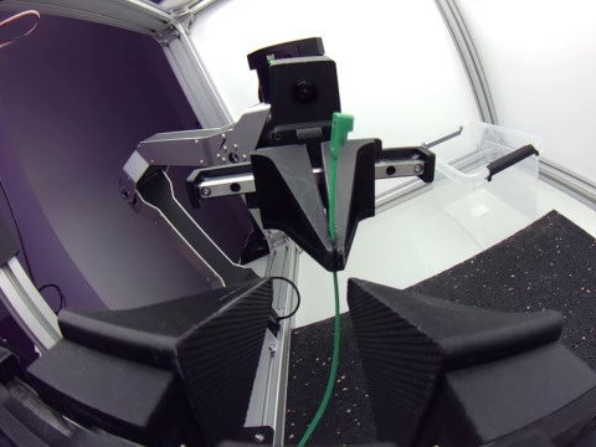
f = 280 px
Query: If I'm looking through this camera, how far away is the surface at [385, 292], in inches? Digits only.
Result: 3.0
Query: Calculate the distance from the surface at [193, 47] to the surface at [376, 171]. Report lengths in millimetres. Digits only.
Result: 719
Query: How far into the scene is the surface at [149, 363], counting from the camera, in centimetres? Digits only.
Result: 4.1
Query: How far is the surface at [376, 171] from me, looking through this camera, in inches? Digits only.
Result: 6.8
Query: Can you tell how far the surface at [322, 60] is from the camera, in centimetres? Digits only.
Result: 15.4
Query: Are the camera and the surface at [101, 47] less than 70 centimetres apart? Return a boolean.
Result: False
